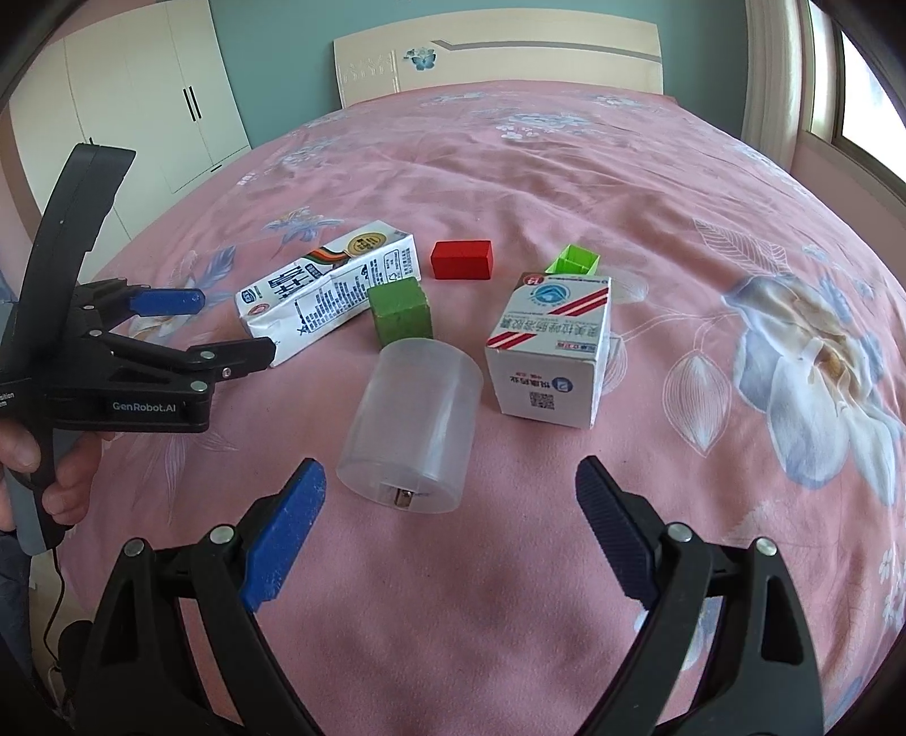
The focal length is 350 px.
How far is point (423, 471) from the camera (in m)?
0.107
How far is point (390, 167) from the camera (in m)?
0.432
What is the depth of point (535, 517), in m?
0.123
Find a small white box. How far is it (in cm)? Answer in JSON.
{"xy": [552, 351], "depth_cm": 12.1}
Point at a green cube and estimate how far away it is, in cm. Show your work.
Pixel: (400, 309)
Edge pixels: (373, 318), (428, 304)
Size in the image = √((428 - 373)² + (318 - 304)²) = 57 px
Physical size ≈ 3.0 cm
Distance = focal length × physical size / size in the image = 350 × 3.0 / 57 = 18.4 cm
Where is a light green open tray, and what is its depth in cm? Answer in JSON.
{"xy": [575, 261], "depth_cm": 19.9}
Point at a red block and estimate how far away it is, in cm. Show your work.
Pixel: (462, 260)
Edge pixels: (430, 260), (493, 260)
Size in the image = 493 - 430 = 63 px
Physical size ≈ 4.3 cm
Distance = focal length × physical size / size in the image = 350 × 4.3 / 63 = 23.9 cm
